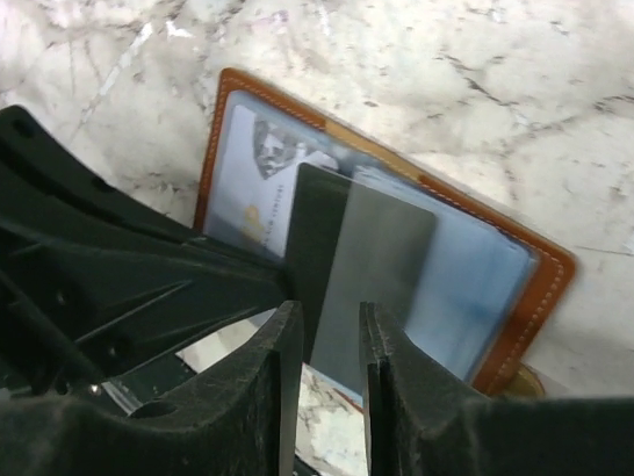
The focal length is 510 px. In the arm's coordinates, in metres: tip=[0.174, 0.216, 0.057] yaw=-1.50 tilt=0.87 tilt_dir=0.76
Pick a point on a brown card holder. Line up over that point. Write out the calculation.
Brown card holder: pixel (552, 276)
Going straight down, the gripper lands at: (398, 279)
Gap right in the image: about 0.050 m
Gap up in the image: about 0.008 m
Image right, in the arm's axes = (cos(yaw), sin(yaw)) = (cos(-1.50), sin(-1.50)) = (0.071, -0.997)
Image up, in the arm's axes = (-sin(yaw), cos(yaw)) = (0.997, 0.071)
Move = gap right * image right + gap up * image up = 0.050 * (0.071, -0.997) + 0.008 * (0.997, 0.071) = (0.012, -0.049) m
New position = tip + move = (0.174, 0.216) + (0.012, -0.049) = (0.186, 0.167) m
Length of the move = sqrt(0.012^2 + (-0.049)^2) = 0.050 m
Lined up already (within 0.02 m)? 0.050 >= 0.02, so no
